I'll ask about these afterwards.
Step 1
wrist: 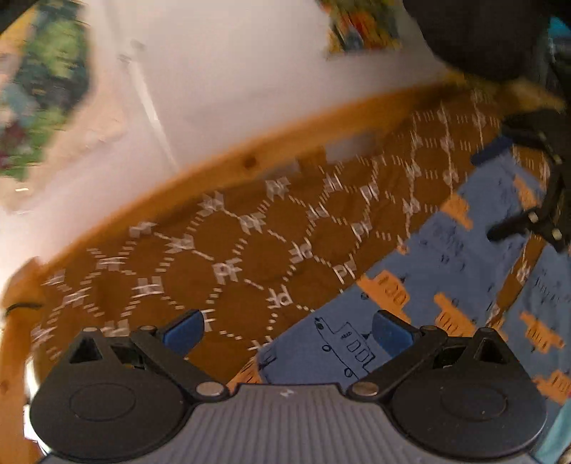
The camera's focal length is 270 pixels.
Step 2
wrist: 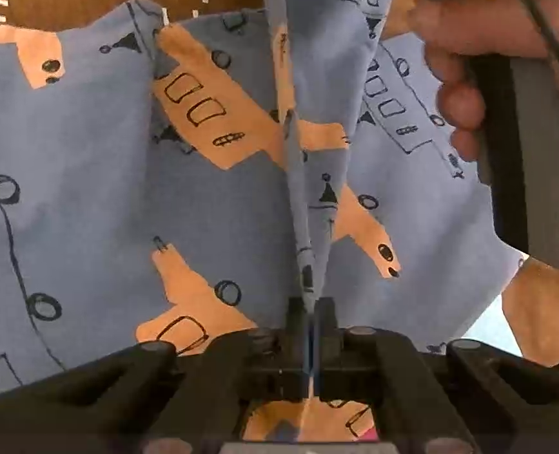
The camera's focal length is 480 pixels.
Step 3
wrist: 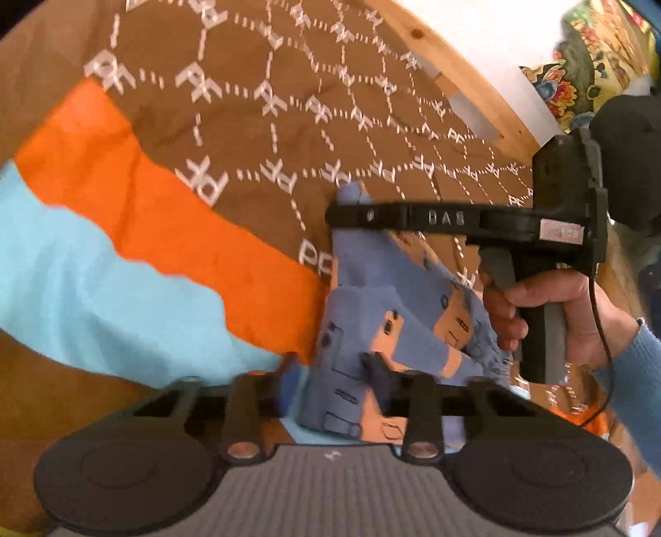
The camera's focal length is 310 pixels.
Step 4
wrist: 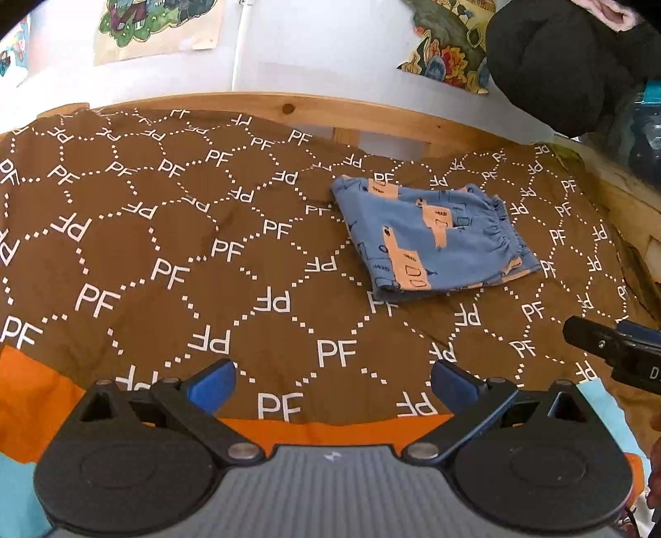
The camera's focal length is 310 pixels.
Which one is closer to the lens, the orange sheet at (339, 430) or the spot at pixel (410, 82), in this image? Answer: orange sheet at (339, 430)
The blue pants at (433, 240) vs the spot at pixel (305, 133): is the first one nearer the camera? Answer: Yes
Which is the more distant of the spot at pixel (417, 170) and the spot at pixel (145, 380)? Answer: spot at pixel (417, 170)
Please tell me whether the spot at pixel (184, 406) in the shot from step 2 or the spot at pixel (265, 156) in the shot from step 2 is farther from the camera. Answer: spot at pixel (265, 156) in the shot from step 2
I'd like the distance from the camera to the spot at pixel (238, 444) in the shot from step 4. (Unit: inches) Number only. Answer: 2.4
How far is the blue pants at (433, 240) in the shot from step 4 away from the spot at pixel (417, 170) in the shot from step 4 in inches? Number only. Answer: 9.0
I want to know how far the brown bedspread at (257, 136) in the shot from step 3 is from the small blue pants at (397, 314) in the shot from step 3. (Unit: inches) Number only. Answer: 6.6
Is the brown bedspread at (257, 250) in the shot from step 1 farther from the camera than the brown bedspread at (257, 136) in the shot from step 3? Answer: Yes
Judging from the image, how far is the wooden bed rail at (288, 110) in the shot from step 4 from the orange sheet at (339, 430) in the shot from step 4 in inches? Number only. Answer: 18.6
